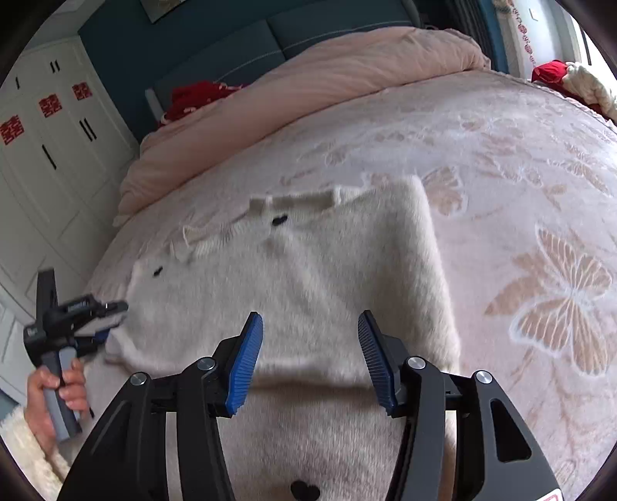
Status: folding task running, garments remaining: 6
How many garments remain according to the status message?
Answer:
The status message says 6 garments remain.
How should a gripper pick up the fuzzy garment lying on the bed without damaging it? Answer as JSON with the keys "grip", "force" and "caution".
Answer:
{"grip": "pinch a fold of the fabric", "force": "gentle", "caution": "lift slowly so the knit does not snag or stretch"}
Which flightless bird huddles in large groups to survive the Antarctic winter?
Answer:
The emperor penguin
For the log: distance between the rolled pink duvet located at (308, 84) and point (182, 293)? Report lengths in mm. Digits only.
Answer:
682
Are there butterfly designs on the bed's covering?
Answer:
Yes, the bed's covering has butterfly designs on it.
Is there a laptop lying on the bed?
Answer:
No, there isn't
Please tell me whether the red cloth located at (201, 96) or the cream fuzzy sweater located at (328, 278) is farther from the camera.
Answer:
red cloth
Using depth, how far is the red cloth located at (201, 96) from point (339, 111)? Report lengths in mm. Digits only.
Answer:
742
